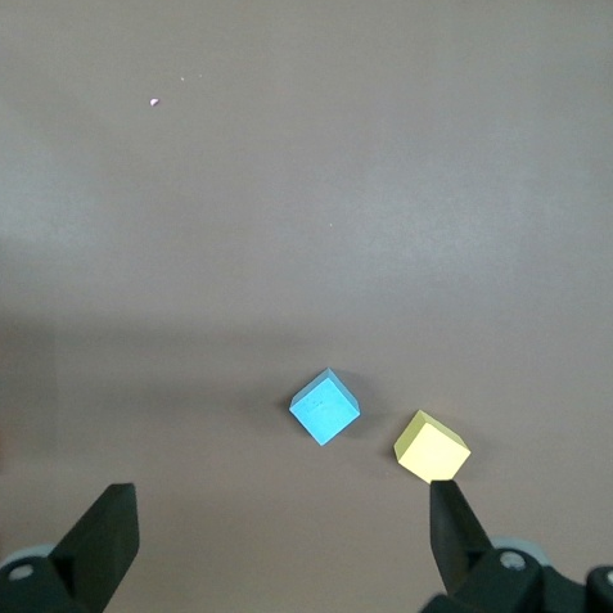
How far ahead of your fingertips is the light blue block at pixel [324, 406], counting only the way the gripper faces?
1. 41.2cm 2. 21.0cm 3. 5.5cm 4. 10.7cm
1.
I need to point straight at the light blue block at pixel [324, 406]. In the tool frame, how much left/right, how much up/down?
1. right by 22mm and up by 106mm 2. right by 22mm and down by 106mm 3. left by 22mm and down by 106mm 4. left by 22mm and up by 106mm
2.
